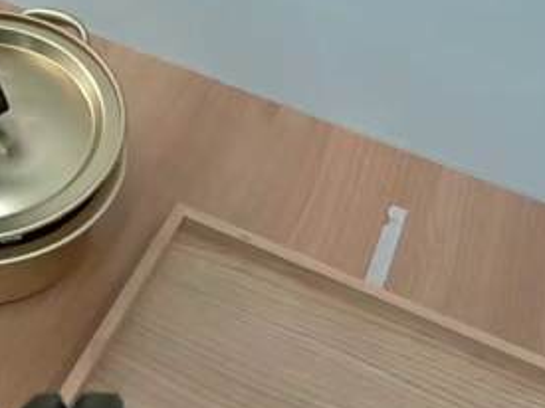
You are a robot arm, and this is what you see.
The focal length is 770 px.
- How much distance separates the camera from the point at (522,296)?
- The point at (522,296) appears at a camera distance of 512 millimeters.
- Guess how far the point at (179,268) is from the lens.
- The camera is separated from the point at (179,268) by 459 millimeters.
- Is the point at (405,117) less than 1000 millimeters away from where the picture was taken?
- Yes
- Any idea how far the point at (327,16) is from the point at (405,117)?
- The distance from the point at (327,16) to the point at (405,117) is 93 millimeters.
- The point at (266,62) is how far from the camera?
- In this image, the depth of the point at (266,62) is roughly 566 millimeters.
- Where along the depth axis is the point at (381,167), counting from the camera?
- From the viewpoint of this photo, the point at (381,167) is 563 millimeters away.
